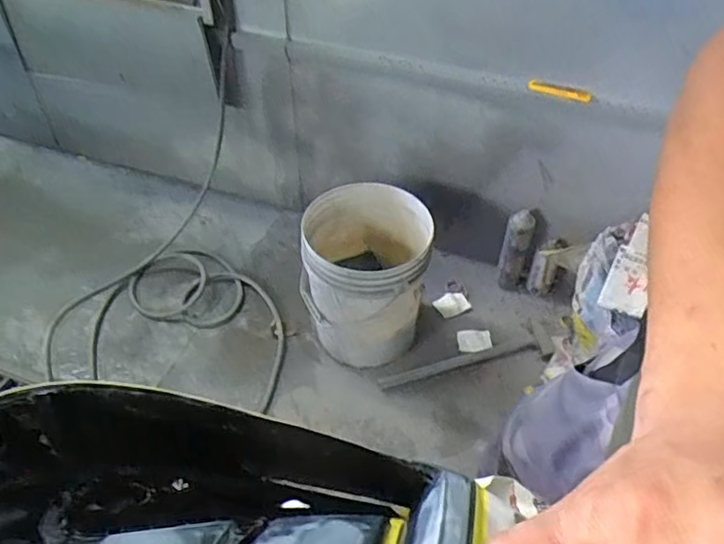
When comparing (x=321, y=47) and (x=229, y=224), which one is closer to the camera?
(x=321, y=47)

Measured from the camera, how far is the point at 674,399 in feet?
0.847

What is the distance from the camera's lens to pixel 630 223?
132.1cm

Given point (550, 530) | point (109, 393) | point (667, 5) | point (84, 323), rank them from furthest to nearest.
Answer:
point (84, 323)
point (667, 5)
point (109, 393)
point (550, 530)

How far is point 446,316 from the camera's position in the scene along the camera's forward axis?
1.639m

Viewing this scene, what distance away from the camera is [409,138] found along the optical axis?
152.8 cm

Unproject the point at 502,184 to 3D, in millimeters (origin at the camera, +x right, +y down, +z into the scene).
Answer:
(356, -223, 1535)

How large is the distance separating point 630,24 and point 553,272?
630 mm

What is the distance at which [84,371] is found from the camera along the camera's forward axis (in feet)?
4.647

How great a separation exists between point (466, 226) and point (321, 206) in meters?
0.448

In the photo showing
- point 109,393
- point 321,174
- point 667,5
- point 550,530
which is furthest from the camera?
point 321,174

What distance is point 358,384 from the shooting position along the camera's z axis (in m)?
1.427

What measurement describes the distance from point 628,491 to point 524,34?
134.1 centimetres

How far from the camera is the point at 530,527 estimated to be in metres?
0.226

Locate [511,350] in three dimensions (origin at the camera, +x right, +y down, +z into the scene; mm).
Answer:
(378, 198, 1534)

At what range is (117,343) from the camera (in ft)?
4.806

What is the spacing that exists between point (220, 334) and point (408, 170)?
0.643 metres

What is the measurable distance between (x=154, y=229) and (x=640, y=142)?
1.273m

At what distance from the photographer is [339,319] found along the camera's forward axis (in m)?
1.336

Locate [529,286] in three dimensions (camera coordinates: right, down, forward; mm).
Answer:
(461, 40, 1664)

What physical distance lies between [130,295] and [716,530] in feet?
4.943

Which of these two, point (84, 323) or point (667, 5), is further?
point (84, 323)

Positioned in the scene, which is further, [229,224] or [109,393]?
[229,224]
